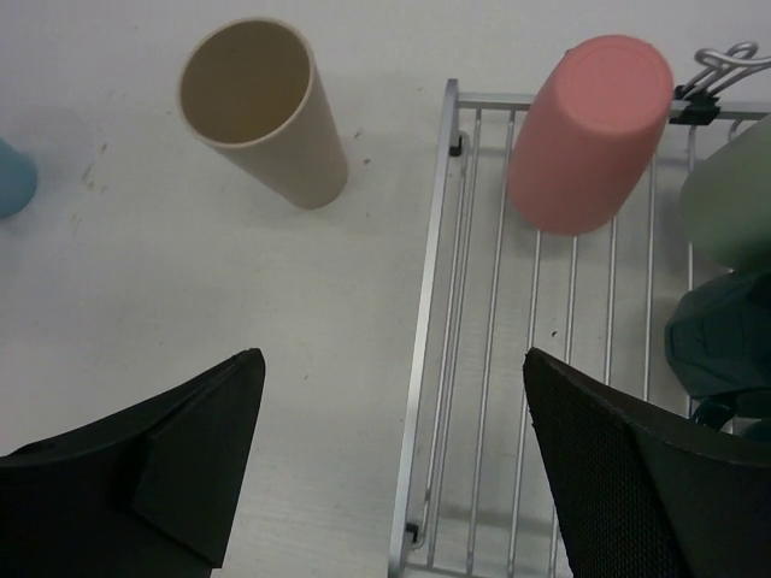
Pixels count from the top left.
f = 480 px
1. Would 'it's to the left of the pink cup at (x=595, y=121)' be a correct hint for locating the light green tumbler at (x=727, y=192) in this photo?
no
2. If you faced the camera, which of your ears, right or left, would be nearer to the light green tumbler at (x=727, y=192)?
left
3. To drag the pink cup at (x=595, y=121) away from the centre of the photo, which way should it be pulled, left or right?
right
